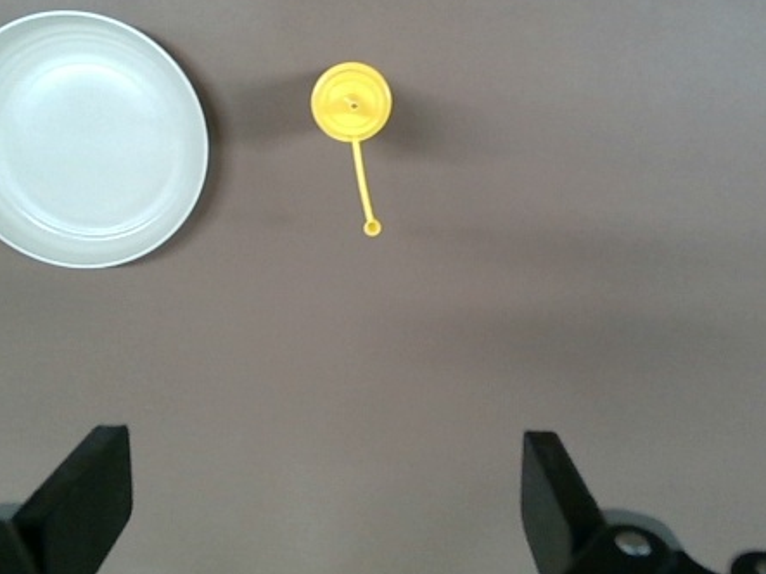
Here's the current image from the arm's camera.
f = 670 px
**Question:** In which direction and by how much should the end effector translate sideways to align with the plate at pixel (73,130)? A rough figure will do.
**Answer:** Relative to the jaws, the side-to-side position of the plate at pixel (73,130) is 225 mm left.

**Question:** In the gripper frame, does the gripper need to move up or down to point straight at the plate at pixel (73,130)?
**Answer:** In the gripper's frame, the vertical direction toward the plate at pixel (73,130) is up.

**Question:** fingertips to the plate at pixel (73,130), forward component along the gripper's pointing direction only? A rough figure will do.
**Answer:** Moving straight along its axis, the tool tip reaches the level of the plate at pixel (73,130) after 377 mm.

